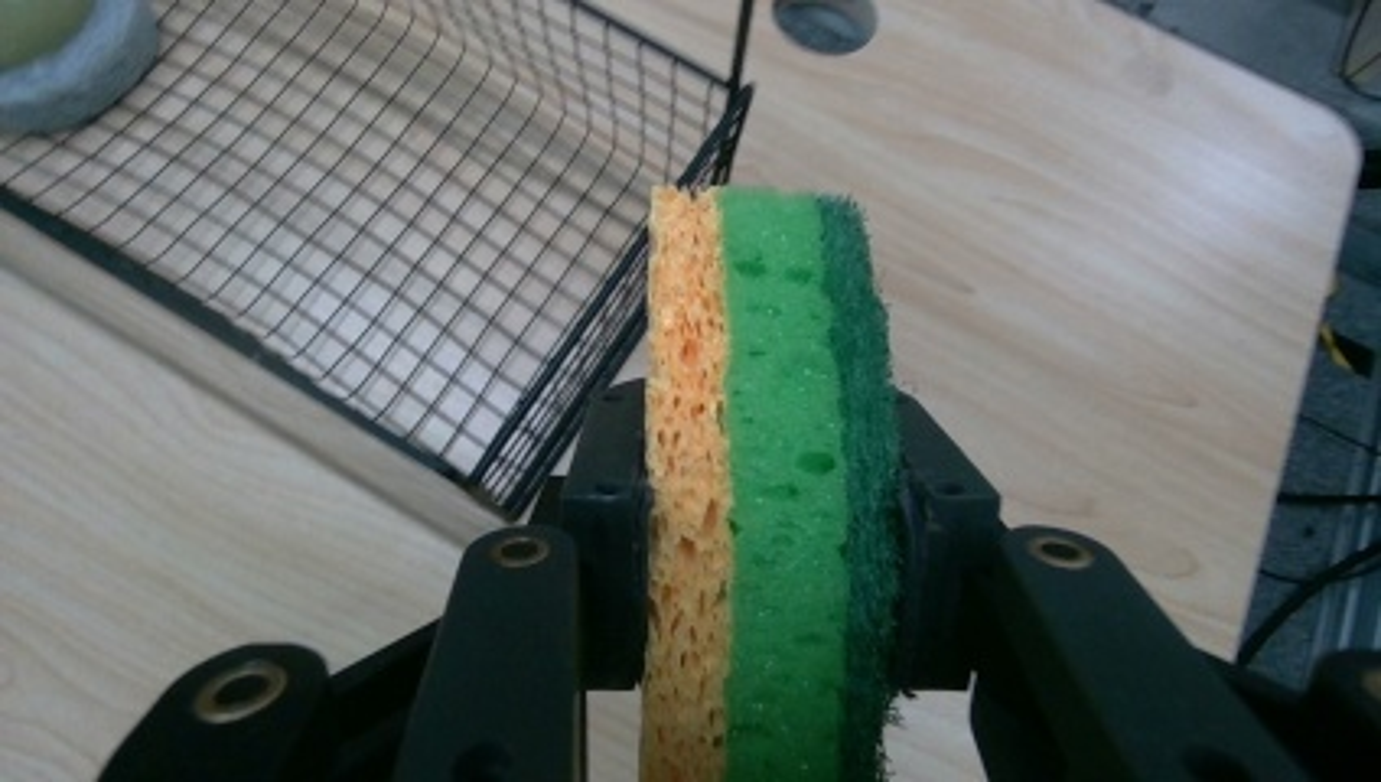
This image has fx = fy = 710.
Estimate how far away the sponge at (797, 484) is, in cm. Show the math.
Real size ≈ 2.7 cm
Edges: (653, 483), (894, 486)
Apparent size = √((894 − 653)² + (486 − 483)²) = 241 px
Depth = focal length × real size ÷ apparent size = 710 × 2.7 ÷ 241 = 8.0 cm
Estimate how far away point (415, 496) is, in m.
0.241
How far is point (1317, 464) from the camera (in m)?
0.907
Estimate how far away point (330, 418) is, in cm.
24.6
